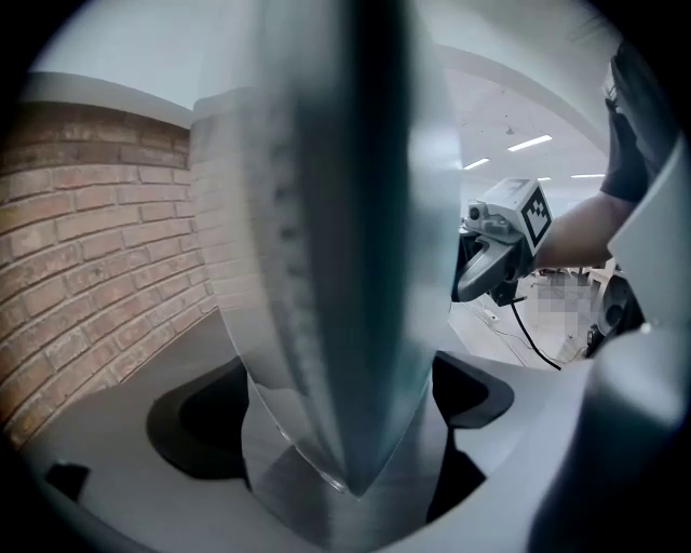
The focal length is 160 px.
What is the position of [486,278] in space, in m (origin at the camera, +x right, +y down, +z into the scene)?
(0.127, 0.000, 0.115)

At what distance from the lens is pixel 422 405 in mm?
203

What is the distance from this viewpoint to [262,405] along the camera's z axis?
0.697ft

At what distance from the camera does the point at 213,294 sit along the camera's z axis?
1.755 feet

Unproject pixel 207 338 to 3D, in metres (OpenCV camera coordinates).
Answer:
(-0.385, 0.175, 0.376)

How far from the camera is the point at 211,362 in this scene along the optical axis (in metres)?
0.295

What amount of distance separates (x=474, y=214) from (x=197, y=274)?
0.749m

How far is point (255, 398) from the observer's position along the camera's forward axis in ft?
0.738

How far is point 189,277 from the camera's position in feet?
1.420

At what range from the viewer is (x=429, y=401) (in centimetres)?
20.7

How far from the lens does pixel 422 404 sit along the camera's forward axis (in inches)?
8.07

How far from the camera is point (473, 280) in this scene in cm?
11.8

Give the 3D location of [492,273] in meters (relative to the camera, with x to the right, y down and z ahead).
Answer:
(0.134, -0.004, 0.114)

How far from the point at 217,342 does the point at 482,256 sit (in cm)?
56.3
